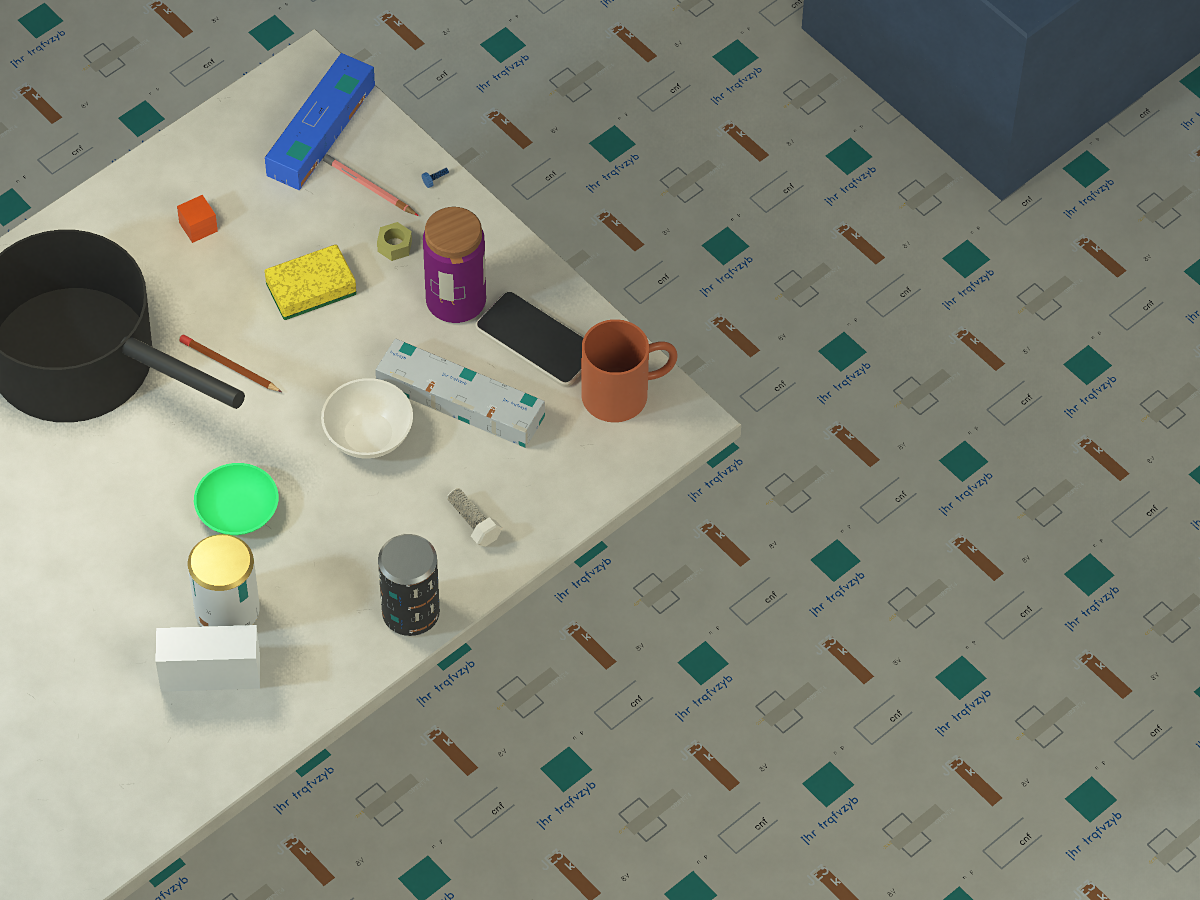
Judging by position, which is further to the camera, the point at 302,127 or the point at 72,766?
the point at 302,127

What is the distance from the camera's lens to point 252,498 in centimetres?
460.0

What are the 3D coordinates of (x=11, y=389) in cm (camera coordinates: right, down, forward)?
(-68.7, -7.1, 463.5)

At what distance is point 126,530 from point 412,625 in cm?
36.4

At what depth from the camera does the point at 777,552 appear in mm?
5364

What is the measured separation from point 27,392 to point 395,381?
1.406ft

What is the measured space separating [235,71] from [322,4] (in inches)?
6.94

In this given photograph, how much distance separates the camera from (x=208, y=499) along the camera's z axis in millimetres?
4594

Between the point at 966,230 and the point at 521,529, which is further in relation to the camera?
the point at 966,230

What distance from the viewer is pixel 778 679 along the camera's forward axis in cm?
525.7

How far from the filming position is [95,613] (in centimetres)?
451.9

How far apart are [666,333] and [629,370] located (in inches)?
38.43

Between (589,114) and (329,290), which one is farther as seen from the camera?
(589,114)

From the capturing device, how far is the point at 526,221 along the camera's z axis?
222.89 inches

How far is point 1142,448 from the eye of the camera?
5.46 metres

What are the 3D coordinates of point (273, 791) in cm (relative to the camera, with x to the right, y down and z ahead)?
(-42.5, 44.4, 516.0)

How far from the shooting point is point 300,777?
16.966 feet
